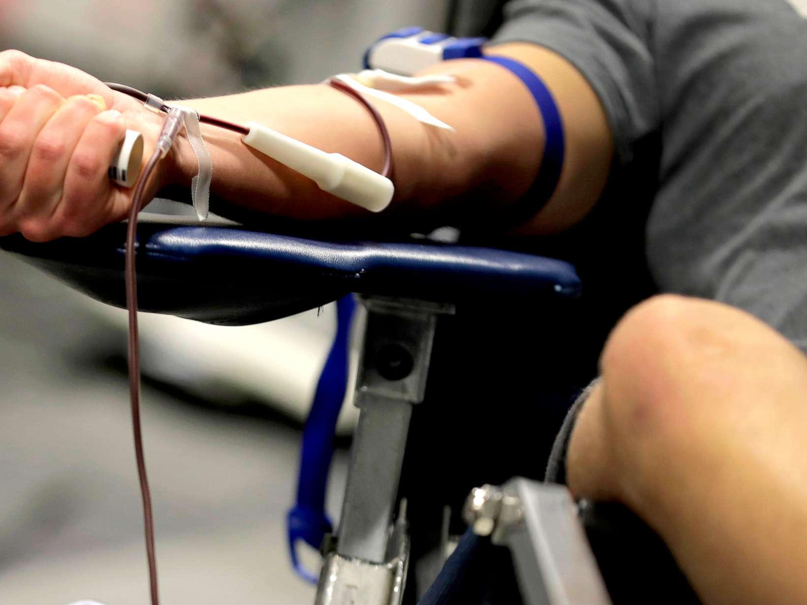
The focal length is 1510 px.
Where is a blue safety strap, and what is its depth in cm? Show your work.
Location: (320, 444)
Edges: (297, 572), (346, 297)
Span in pixels = sqrt((346 - 297)**2 + (572 - 297)**2) = 279 px
True span ~ 18.6 cm
Depth = focal length * true span / span in pixels = 1510 * 18.6 / 279 = 100.7 cm
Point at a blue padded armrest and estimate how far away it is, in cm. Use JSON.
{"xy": [289, 268], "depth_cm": 69.9}
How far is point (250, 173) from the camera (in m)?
0.789
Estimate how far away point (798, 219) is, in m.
0.958
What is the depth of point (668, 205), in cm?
104.8
